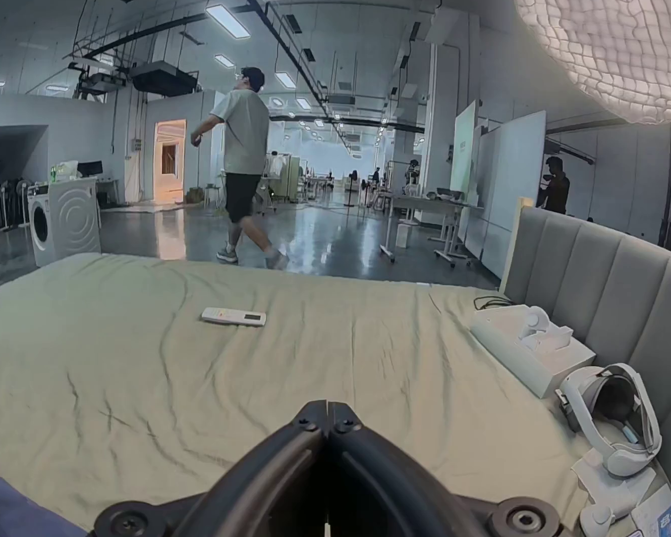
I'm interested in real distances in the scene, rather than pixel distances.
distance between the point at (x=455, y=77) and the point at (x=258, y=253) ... 5.5 m
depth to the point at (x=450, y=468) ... 0.3 m
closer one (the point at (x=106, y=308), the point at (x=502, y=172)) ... the point at (x=106, y=308)
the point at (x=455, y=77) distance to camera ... 4.9 m
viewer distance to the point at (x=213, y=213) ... 5.5 m
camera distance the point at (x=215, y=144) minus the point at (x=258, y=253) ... 3.1 m
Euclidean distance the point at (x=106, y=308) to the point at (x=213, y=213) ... 5.3 m
